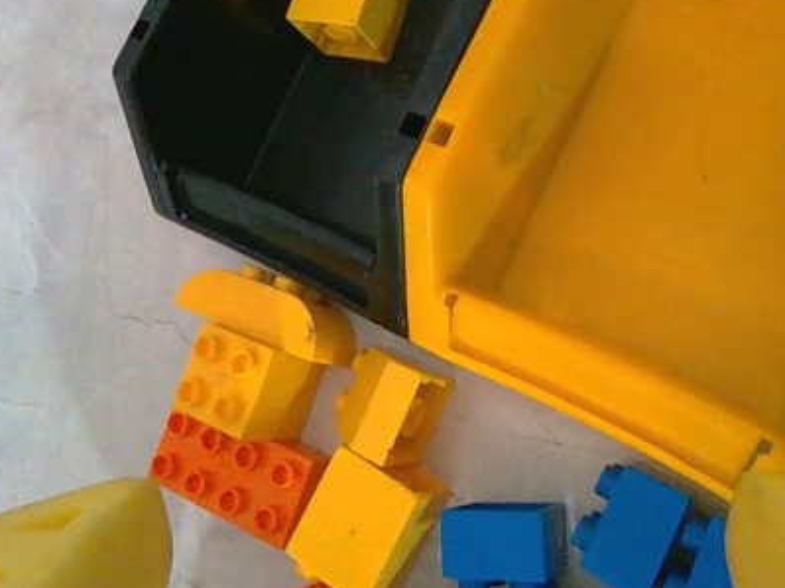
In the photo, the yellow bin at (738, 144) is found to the right of the gripper.
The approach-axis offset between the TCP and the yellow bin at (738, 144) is 172 mm.
